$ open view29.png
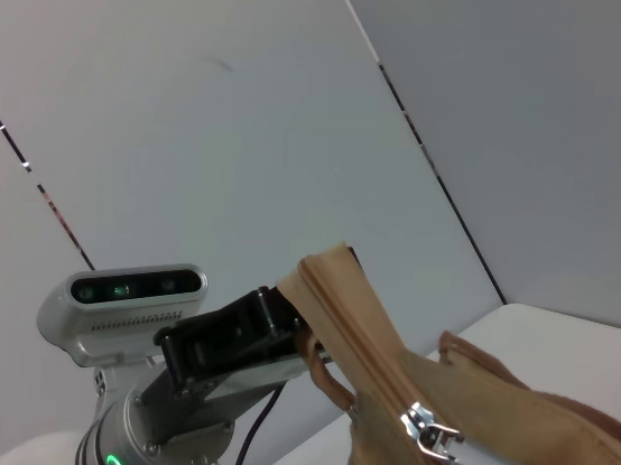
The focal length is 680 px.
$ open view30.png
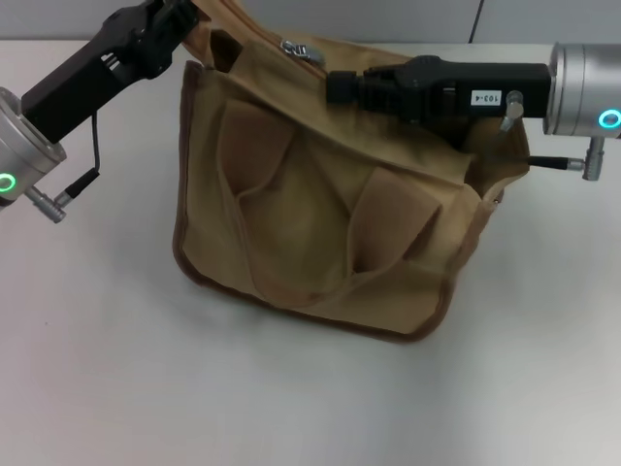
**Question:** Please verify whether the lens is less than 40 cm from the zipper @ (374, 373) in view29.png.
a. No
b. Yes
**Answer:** b.

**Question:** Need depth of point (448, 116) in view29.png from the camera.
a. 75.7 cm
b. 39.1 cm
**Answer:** a.

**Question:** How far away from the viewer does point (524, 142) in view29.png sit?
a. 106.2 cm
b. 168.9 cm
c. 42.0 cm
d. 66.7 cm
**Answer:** d.

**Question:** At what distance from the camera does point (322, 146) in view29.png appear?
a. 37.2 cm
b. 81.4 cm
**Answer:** b.

